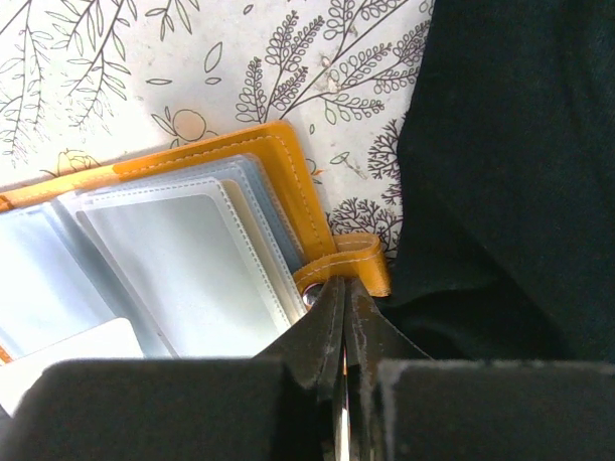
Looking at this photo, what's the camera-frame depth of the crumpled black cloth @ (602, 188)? 9.3 cm
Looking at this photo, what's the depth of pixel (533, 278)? 10.5 cm
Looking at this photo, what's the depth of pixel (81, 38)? 12.5 cm
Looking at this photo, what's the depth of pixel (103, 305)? 16.5 cm
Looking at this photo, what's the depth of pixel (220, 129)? 13.2 cm
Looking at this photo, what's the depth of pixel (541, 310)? 11.0 cm
